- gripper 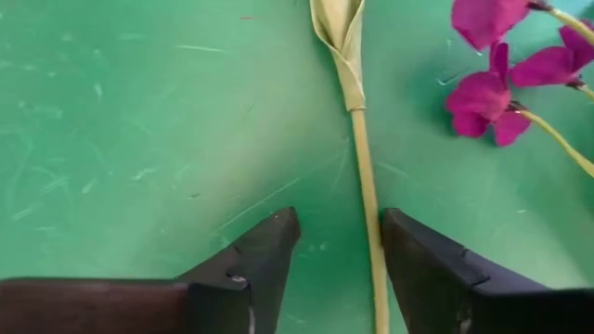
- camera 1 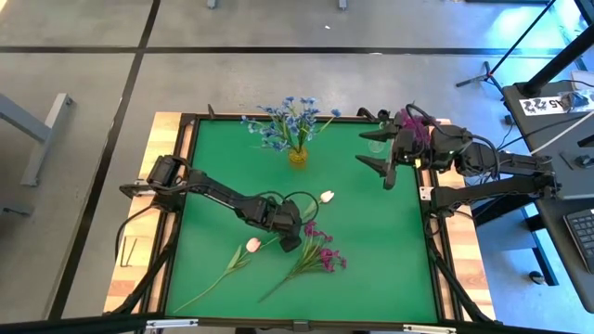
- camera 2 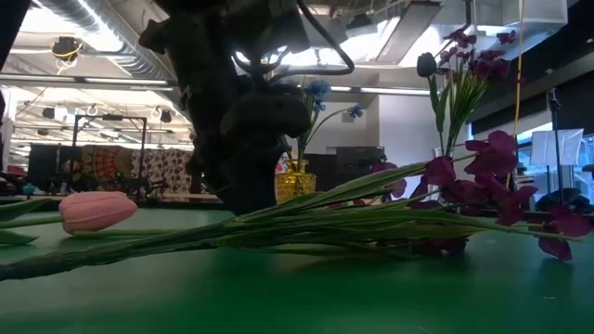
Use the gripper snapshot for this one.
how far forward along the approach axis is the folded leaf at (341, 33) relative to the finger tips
I'd say 1.3 cm.

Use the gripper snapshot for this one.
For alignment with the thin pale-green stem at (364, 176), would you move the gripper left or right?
Going by the photo, right.

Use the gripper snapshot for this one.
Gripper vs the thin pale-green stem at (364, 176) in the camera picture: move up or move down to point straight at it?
Move the hand up.

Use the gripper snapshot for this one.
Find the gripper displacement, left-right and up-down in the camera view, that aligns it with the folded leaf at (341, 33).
0.4 cm to the right and 6.4 cm up, roughly.

